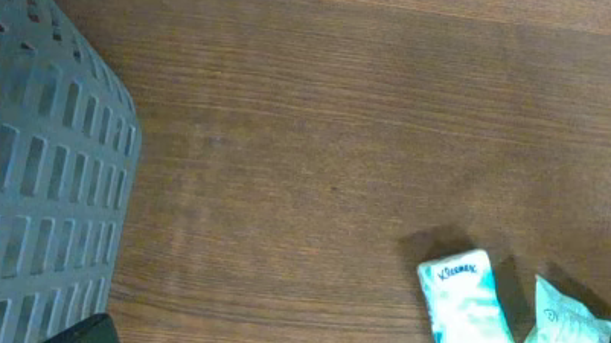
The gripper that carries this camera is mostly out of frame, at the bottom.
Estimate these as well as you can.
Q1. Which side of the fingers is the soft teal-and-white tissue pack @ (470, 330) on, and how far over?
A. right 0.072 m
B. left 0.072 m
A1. A

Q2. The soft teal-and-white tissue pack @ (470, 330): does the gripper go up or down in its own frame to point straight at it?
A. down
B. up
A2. A

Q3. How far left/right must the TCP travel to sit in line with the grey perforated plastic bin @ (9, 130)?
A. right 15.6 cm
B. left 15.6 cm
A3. B

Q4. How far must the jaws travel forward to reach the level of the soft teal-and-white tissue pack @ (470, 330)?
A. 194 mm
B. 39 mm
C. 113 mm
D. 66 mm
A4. A

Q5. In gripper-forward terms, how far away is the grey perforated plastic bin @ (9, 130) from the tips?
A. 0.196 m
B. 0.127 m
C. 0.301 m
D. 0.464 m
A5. B

